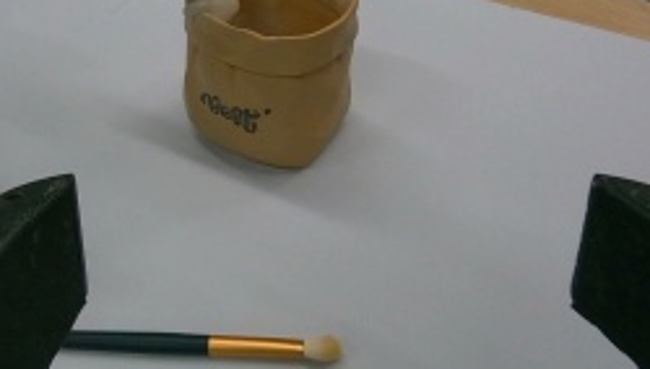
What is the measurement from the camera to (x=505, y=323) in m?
0.226

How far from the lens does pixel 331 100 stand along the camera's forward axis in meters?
0.259

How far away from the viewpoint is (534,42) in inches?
14.23

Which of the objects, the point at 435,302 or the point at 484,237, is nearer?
the point at 435,302

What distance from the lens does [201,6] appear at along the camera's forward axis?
0.749 feet

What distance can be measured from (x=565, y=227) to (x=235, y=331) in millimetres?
152

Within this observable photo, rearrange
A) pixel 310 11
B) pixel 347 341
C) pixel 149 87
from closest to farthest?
pixel 347 341, pixel 310 11, pixel 149 87

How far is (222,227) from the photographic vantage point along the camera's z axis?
0.251 metres

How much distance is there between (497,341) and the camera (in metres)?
0.220

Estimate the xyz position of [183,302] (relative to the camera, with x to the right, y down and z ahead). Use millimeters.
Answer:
(-57, 47, 224)

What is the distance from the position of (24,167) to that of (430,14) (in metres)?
0.268

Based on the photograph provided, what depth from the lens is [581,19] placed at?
1.365 feet

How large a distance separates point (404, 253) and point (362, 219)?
0.025 m

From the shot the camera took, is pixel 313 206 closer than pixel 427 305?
No

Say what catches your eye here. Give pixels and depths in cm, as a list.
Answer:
- brush [209,346]: 20.6 cm
- cup [274,74]: 23.2 cm

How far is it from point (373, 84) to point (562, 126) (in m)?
0.103

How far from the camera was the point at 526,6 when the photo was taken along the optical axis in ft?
1.396

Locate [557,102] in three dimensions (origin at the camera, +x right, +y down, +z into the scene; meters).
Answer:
(0.127, -0.045, 0.320)
